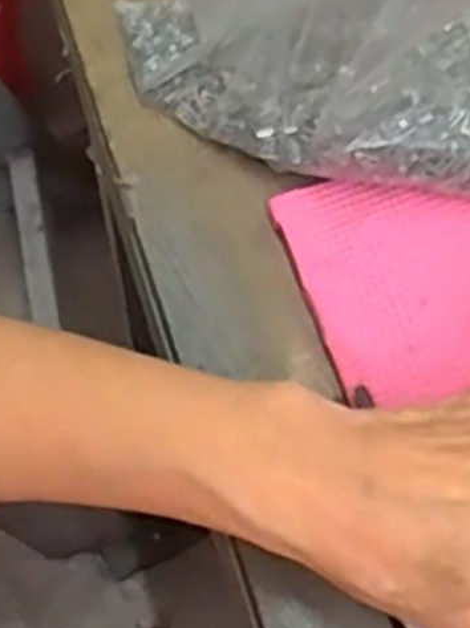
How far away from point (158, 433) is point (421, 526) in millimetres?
86

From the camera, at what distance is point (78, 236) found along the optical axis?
1.123 metres

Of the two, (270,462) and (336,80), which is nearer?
(270,462)

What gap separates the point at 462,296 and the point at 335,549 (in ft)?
0.459

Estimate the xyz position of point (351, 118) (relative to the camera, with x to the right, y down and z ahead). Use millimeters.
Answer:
(48, -81, 415)

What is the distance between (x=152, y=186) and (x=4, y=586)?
722 mm

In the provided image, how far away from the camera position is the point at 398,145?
1.351 feet

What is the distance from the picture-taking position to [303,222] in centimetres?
43.0

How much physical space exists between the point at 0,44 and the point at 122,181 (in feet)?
2.587

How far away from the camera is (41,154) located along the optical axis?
3.632 ft

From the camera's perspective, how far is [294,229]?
0.429 metres

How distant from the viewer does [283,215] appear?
43.1cm

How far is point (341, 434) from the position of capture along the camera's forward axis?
1.097 feet

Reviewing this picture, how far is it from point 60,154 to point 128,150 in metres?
0.684

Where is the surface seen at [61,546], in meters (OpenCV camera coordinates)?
(-0.166, 0.220, 1.024)

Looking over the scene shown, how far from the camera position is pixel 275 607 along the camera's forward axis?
395 millimetres

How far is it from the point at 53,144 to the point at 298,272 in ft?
2.459

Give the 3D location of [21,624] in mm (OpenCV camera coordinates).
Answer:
(-208, 298, 1050)

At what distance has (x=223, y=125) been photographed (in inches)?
17.41
